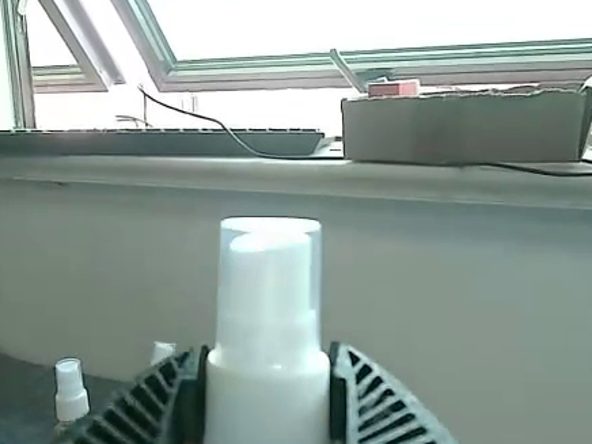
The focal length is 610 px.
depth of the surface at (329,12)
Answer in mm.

approximately 945mm

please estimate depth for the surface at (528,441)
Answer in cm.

approximately 53.5cm

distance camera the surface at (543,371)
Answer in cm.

approximately 51.9cm

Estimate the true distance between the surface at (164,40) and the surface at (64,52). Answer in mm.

approximately 263mm

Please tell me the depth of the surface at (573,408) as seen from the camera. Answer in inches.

approximately 20.3in

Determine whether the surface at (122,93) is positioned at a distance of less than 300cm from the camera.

yes

